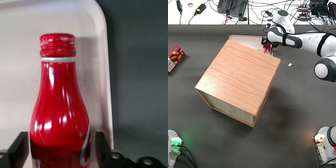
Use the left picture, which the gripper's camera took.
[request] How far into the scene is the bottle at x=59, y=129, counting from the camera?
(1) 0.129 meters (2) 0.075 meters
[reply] 1
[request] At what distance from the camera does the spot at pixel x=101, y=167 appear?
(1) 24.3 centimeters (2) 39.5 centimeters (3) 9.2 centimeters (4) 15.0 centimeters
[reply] 3
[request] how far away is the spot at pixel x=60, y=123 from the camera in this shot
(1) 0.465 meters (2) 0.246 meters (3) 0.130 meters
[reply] 3
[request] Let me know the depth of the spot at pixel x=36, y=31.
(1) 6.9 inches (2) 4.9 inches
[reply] 1
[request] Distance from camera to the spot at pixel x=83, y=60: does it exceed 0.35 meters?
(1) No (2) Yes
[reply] 1
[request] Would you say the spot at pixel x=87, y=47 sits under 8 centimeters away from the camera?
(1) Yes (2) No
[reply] 2
